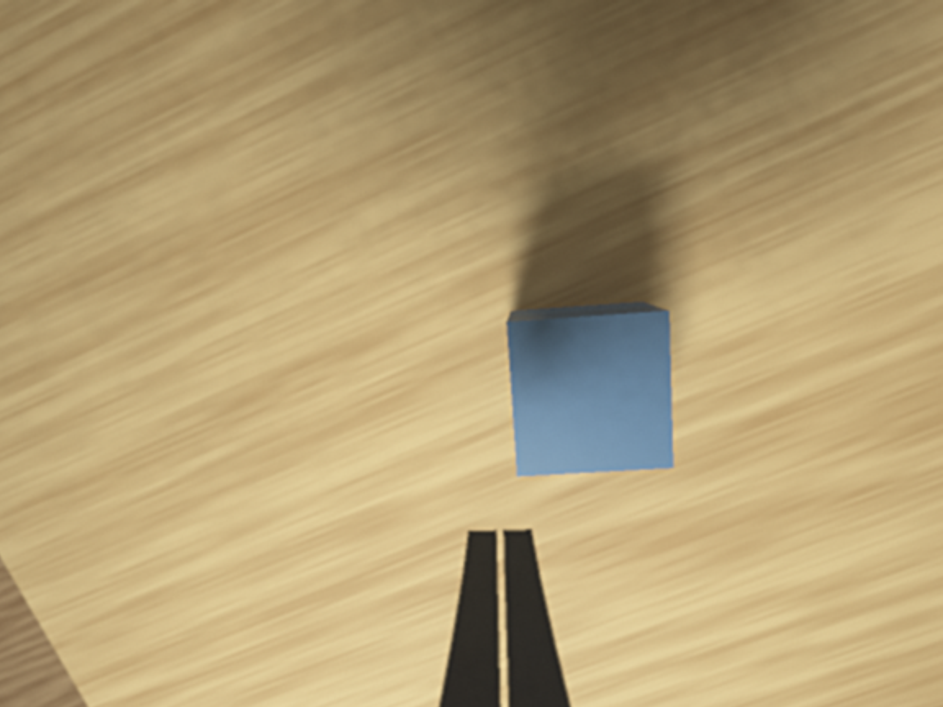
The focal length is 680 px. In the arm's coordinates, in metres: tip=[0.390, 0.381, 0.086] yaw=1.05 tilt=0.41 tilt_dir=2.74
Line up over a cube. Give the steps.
Cube: pixel (591, 388)
Spot straight below the gripper: (511, 442)
Gap right in the image ≈ 0.019 m
Gap up in the image ≈ 0.021 m
Image right, in the arm's axes = (cos(yaw), sin(yaw)) = (cos(1.05), sin(1.05)) = (0.498, 0.867)
Image up, in the arm's axes = (-sin(yaw), cos(yaw)) = (-0.867, 0.498)
Move = gap right × image right + gap up × image up = 0.019 × (0.498, 0.867) + 0.021 × (-0.867, 0.498) = (-0.009, 0.027) m
New position = tip + move = (0.390, 0.381) + (-0.009, 0.027) = (0.381, 0.408) m
Distance to move = √((-0.009)² + 0.027²) = 0.028 m
Already lined up (within 0.02 m)? 0.028 ≥ 0.02, so no
